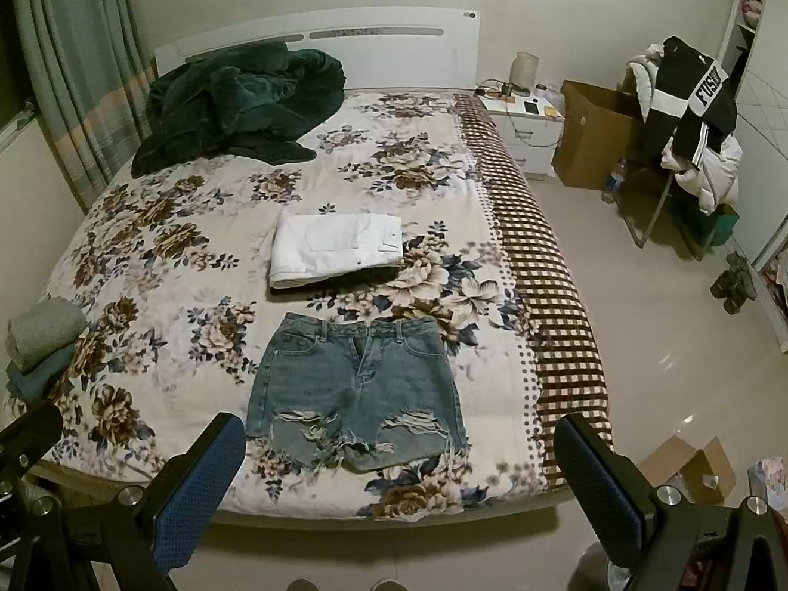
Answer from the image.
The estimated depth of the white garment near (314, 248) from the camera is 82.8 centimeters.
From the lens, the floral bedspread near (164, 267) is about 88.7 centimeters away.
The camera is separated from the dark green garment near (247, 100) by 115.2 centimeters.
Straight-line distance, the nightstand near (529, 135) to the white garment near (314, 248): 146.1 centimeters.
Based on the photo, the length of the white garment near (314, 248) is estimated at 30.5 centimeters.
